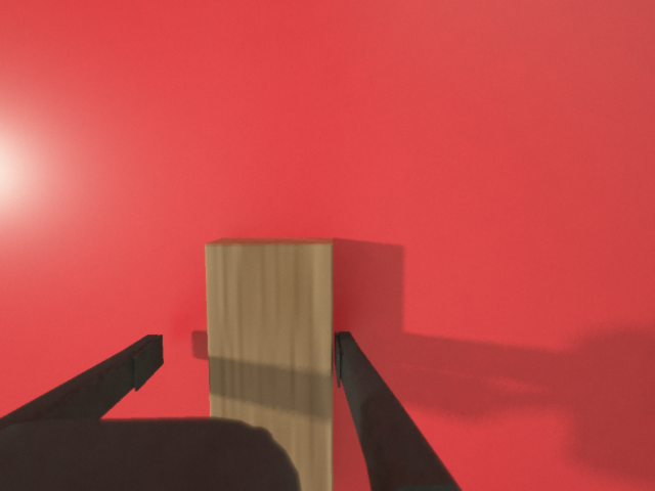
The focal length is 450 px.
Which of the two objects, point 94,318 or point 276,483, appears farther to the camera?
point 94,318

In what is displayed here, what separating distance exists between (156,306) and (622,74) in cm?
20.7

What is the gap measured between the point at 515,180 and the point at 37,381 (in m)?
0.213

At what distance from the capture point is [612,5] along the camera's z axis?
0.560 ft

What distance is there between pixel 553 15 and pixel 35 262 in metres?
0.226

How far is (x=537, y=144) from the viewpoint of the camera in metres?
0.176

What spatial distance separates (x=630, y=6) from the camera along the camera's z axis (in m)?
0.171

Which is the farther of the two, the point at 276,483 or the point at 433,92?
the point at 433,92

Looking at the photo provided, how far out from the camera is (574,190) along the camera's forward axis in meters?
0.178

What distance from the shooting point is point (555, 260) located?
0.181 meters

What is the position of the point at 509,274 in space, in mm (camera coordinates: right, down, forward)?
(74, 12, 181)

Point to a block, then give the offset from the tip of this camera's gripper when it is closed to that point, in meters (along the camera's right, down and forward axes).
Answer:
[275,344], offset (0.012, -0.004, -0.014)

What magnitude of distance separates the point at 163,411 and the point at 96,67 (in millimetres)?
141

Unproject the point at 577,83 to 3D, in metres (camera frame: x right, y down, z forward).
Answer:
(0.098, -0.063, 0.174)

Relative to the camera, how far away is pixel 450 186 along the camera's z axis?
17.8 centimetres

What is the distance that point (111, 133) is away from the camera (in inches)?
6.91

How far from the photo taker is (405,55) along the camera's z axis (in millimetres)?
173
